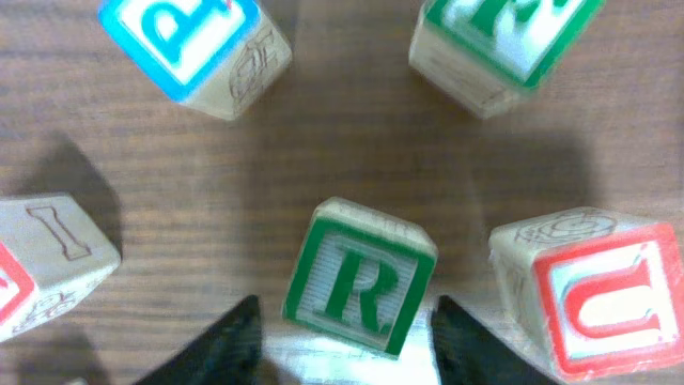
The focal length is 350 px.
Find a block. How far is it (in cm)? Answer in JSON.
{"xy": [364, 267], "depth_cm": 8.2}
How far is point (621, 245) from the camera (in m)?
0.075
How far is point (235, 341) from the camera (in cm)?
7.4
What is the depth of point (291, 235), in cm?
11.2
